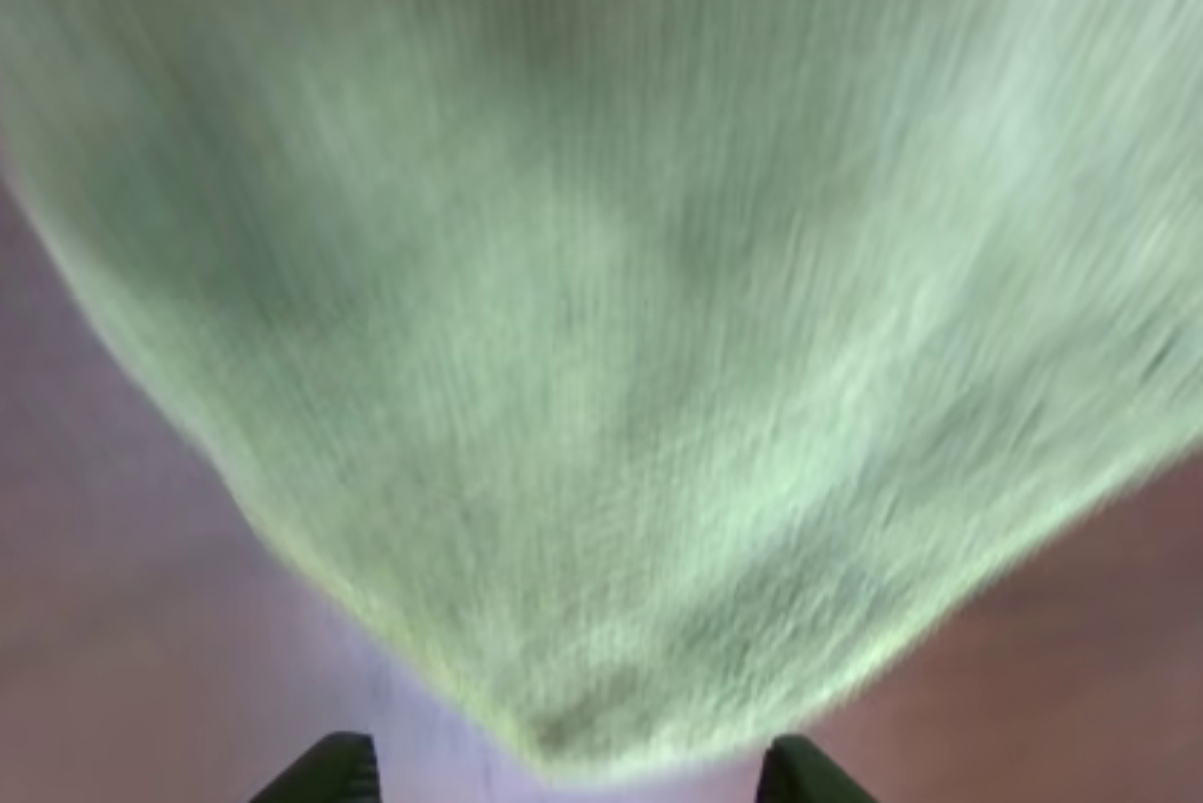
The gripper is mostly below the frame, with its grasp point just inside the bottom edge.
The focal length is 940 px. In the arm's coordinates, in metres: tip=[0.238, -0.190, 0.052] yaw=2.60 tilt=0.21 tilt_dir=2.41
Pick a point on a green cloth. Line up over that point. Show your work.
Green cloth: at (672, 271)
Where the gripper would land: (473, 478)
Error right in the image ≈ 0.030 m
Error up in the image ≈ 0.032 m
Image right, in the arm's axes = (cos(yaw), sin(yaw)) = (cos(2.60), sin(2.60)) = (-0.857, 0.516)
Image up, in the arm's axes = (-sin(yaw), cos(yaw)) = (-0.516, -0.857)
Move = error right × image right + error up × image up = 0.030 × (-0.857, 0.516) + 0.032 × (-0.516, -0.857) = (-0.042, -0.012) m
New position = tip + move = (0.238, -0.190) + (-0.042, -0.012) = (0.196, -0.202) m
Distance to move = √((-0.042)² + (-0.012)²) = 0.044 m
Lined up before moving (within 0.02 m)? 0.044 ≥ 0.02, so no
